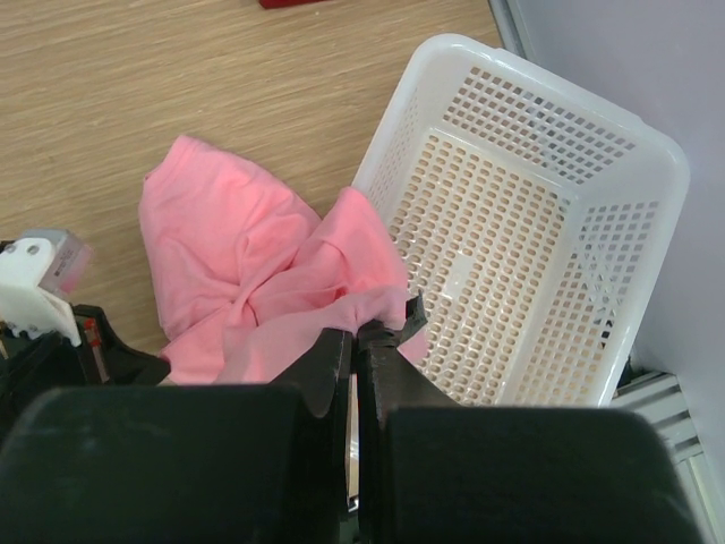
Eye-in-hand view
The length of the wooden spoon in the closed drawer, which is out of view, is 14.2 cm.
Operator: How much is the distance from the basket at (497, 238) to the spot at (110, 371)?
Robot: Approx. 37.3 cm
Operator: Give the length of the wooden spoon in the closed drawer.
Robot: The wooden spoon is 14.2 cm long.
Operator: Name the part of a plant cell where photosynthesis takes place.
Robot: Photosynthesis takes place in the chloroplasts.
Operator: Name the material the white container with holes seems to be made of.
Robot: White plastic
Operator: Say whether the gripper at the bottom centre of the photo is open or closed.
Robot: The gripper is closed.
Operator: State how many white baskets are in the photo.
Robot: There is one white basket.
